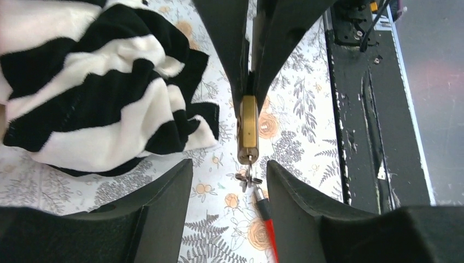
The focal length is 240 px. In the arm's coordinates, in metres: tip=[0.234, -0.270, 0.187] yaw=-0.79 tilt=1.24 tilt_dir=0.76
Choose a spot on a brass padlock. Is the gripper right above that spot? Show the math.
Brass padlock: pixel (247, 120)
Where the gripper would land: (229, 163)
Error right in the picture ≈ 0.008 m
Error up in the picture ≈ 0.018 m
Picture right, in the arm's axes = (cos(yaw), sin(yaw)) = (cos(-0.79), sin(-0.79)) = (0.704, -0.710)
Picture up, in the arm's axes = (-sin(yaw), cos(yaw)) = (0.710, 0.704)
Move = error right × picture right + error up × picture up = 0.008 × (0.704, -0.710) + 0.018 × (0.710, 0.704) = (0.018, 0.007) m
Target = tip + move = (0.234, -0.270) + (0.018, 0.007) = (0.252, -0.263) m
Length of the move = √(0.018² + 0.007²) = 0.019 m
Lined up (within 0.02 m)? 0.019 < 0.02, so yes
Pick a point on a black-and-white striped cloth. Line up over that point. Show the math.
Black-and-white striped cloth: pixel (102, 68)
Where the gripper would land: (229, 163)
Error right in the picture ≈ -0.138 m
Error up in the picture ≈ 0.125 m
Picture right, in the arm's axes = (cos(yaw), sin(yaw)) = (cos(-0.79), sin(-0.79)) = (0.704, -0.710)
Picture up, in the arm's axes = (-sin(yaw), cos(yaw)) = (0.710, 0.704)
Move = error right × picture right + error up × picture up = -0.138 × (0.704, -0.710) + 0.125 × (0.710, 0.704) = (-0.008, 0.186) m
Target = tip + move = (0.234, -0.270) + (-0.008, 0.186) = (0.226, -0.084) m
Length of the move = √((-0.008)² + 0.186²) = 0.186 m
Lined up before the move (within 0.02 m)? 0.186 ≥ 0.02, so no
